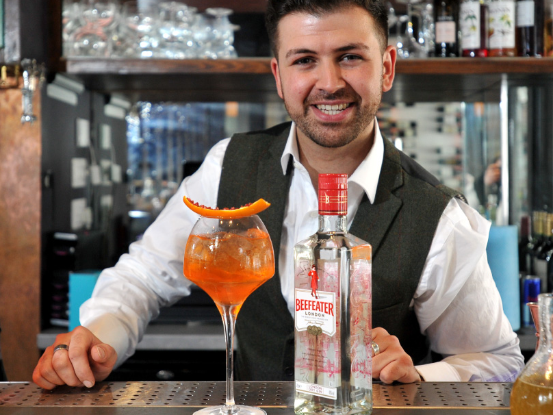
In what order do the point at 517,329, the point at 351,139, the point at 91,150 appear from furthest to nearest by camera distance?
the point at 91,150, the point at 517,329, the point at 351,139

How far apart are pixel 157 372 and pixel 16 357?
43 centimetres

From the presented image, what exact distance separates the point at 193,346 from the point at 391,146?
0.91 metres

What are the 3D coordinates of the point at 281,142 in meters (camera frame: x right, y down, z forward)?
(0.01, -0.15, 1.56)

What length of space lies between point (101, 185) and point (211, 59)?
0.74 metres

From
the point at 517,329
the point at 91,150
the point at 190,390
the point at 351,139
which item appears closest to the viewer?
the point at 190,390

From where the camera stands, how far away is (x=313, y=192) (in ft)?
4.80

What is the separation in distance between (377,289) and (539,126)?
4.27 feet

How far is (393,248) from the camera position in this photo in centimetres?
135

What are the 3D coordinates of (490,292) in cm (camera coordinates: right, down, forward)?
(43, 17, 135)

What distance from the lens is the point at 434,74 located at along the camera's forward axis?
6.78 feet

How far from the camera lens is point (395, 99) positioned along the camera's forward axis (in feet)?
8.24

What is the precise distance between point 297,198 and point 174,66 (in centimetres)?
80

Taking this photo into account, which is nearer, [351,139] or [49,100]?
[351,139]

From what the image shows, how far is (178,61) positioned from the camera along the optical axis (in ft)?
6.80

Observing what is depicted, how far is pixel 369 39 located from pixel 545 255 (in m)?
1.24

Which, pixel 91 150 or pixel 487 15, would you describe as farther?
pixel 91 150

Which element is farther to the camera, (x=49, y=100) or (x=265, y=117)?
(x=265, y=117)

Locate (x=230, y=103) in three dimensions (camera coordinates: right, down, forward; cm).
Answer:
(-17, -39, 255)

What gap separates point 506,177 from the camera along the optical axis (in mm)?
2310

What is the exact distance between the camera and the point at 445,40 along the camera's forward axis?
2086 mm

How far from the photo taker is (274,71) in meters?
1.55

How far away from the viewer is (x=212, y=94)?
2522 mm
